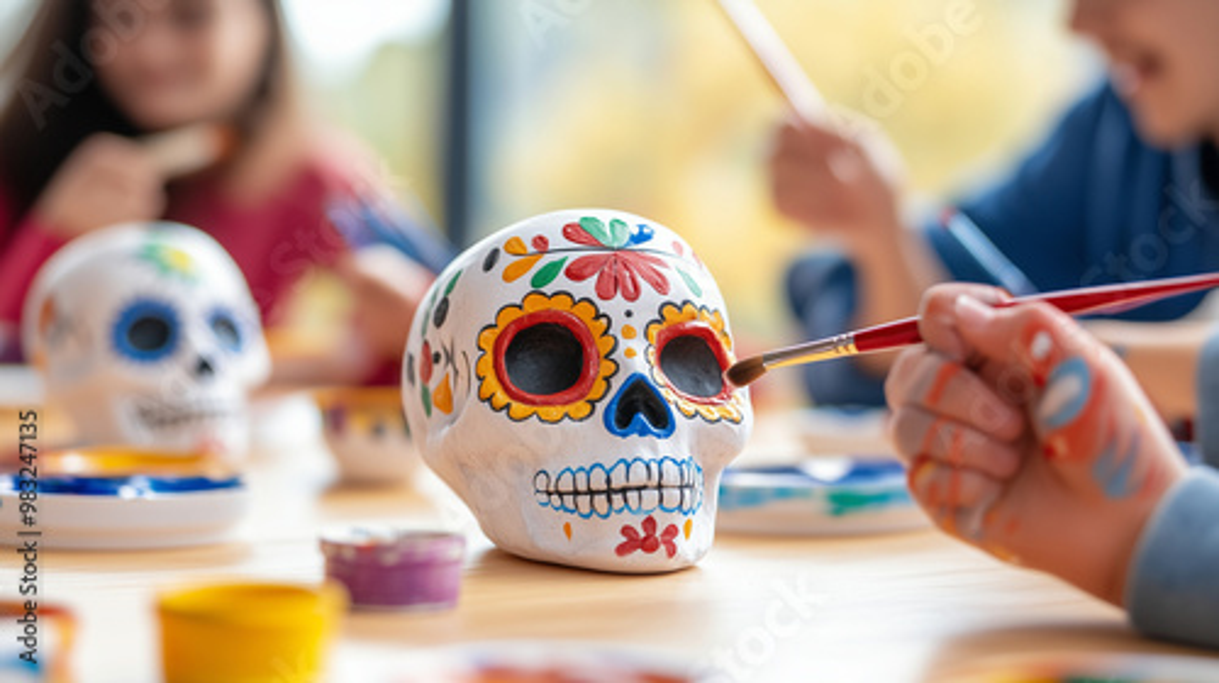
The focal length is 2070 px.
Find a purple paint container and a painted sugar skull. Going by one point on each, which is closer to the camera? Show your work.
Purple paint container: pixel (396, 567), depth ≈ 69.7 cm
Painted sugar skull: pixel (579, 391), depth ≈ 77.9 cm
Compare the depths: 69.7 < 77.9
Closer to the camera: purple paint container
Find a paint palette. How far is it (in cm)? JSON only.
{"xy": [817, 498], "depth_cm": 87.3}
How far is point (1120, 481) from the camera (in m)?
0.673
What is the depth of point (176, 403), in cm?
106.6
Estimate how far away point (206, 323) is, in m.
1.081
